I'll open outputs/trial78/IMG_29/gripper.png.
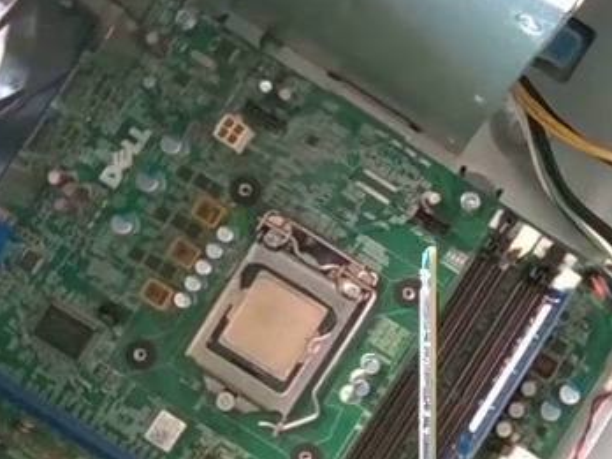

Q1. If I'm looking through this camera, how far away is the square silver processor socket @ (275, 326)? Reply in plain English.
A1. Looking through the camera, the square silver processor socket @ (275, 326) is about 0.267 metres away.

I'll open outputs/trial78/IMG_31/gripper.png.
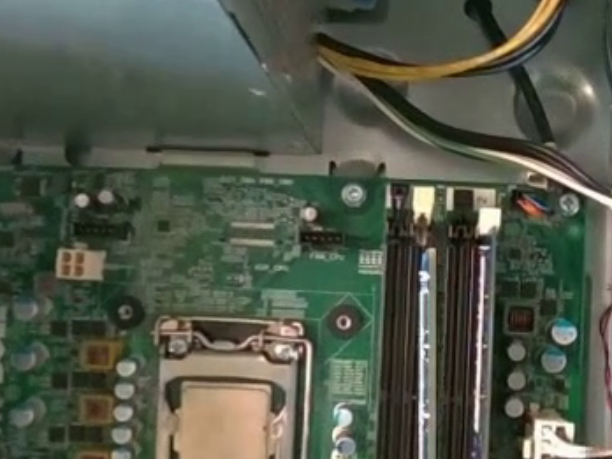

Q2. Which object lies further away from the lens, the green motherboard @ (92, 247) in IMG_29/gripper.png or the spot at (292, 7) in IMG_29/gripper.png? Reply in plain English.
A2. When the green motherboard @ (92, 247) in IMG_29/gripper.png and the spot at (292, 7) in IMG_29/gripper.png are compared by camera distance, the farther is the green motherboard @ (92, 247) in IMG_29/gripper.png.

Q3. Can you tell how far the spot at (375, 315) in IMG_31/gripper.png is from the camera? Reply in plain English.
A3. The camera is separated from the spot at (375, 315) in IMG_31/gripper.png by 0.235 metres.

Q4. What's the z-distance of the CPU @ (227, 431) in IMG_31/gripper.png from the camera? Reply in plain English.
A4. The CPU @ (227, 431) in IMG_31/gripper.png sits 0.232 metres from the camera.

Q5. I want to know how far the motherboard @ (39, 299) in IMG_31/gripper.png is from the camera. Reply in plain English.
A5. Along the camera's viewing axis, the motherboard @ (39, 299) in IMG_31/gripper.png is 0.251 metres out.

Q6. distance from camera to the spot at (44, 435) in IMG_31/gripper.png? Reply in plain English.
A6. Along the camera's viewing axis, the spot at (44, 435) in IMG_31/gripper.png is 0.247 metres out.

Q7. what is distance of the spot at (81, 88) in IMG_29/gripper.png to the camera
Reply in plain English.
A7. The z-distance from the camera to the spot at (81, 88) in IMG_29/gripper.png is 0.286 metres.

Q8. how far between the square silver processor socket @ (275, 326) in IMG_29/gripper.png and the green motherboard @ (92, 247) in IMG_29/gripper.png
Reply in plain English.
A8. The distance from the square silver processor socket @ (275, 326) in IMG_29/gripper.png to the green motherboard @ (92, 247) in IMG_29/gripper.png is 0.078 metres.

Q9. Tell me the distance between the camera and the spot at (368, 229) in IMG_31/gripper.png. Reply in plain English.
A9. The z-distance from the camera to the spot at (368, 229) in IMG_31/gripper.png is 0.238 metres.

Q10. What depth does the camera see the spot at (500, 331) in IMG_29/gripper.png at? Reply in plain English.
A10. Measured from the camera, the spot at (500, 331) in IMG_29/gripper.png is 0.259 metres away.

